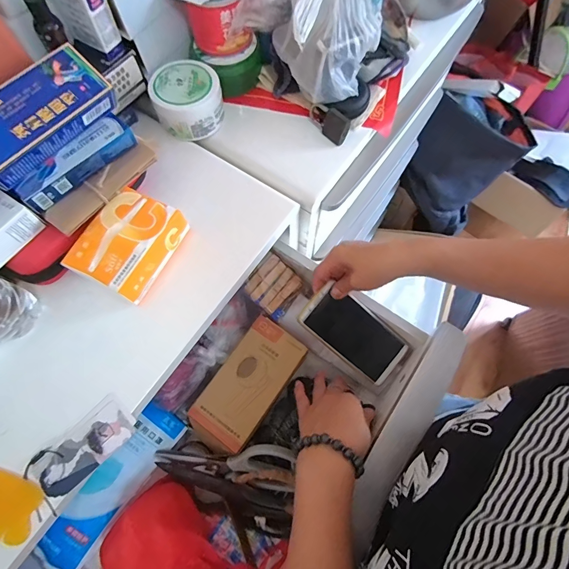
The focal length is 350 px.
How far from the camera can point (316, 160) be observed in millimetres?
505

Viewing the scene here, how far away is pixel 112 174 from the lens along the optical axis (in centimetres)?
40.5

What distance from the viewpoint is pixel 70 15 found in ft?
1.324

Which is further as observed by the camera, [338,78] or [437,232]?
[437,232]

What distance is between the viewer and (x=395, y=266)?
15.88 inches

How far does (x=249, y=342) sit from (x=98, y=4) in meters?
0.437

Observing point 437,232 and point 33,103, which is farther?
point 437,232

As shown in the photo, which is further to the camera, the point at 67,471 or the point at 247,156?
the point at 247,156

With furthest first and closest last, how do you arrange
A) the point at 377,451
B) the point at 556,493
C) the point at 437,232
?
the point at 437,232, the point at 377,451, the point at 556,493

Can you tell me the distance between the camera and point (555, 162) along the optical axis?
126.3cm

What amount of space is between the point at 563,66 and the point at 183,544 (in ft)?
5.424

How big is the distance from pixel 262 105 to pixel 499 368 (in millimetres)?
1283

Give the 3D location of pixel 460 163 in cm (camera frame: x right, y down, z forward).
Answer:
(51.3, -35.1, 101.4)

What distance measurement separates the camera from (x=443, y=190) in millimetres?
1082

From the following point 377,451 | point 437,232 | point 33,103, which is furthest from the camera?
point 437,232

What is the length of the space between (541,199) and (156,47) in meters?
1.278

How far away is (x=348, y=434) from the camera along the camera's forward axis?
1.228 ft

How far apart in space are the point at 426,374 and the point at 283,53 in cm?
46.6

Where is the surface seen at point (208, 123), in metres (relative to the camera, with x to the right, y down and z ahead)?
(-0.105, -0.225, 0.484)

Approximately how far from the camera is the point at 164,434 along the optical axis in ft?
1.529

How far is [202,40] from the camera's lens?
474mm

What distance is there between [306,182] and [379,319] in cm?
22.1

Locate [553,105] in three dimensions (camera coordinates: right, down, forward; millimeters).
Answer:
(986, -657, 1274)
